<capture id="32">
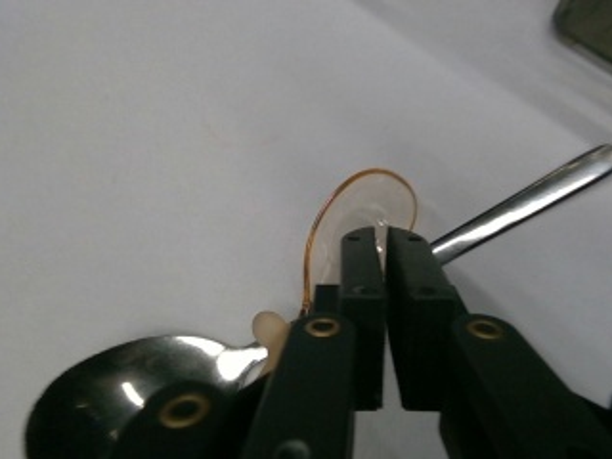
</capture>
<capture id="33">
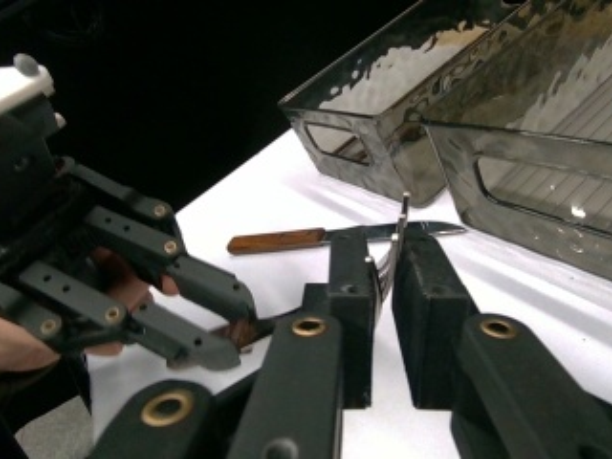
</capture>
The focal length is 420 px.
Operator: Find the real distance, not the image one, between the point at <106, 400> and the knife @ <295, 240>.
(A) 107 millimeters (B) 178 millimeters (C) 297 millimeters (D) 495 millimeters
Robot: B
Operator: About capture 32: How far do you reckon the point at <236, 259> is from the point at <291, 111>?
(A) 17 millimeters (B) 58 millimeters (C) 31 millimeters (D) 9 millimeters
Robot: B
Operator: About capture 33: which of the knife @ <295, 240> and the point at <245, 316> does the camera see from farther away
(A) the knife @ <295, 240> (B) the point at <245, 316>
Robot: A
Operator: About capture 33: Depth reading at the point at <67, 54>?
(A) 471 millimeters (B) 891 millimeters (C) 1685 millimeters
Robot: B
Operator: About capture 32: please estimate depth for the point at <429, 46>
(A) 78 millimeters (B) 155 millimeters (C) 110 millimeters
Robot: B
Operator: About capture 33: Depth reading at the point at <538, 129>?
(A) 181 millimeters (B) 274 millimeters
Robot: B
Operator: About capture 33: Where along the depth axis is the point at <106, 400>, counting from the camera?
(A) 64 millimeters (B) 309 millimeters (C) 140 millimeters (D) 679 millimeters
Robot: B
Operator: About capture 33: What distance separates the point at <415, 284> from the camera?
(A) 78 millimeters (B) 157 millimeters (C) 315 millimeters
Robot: A
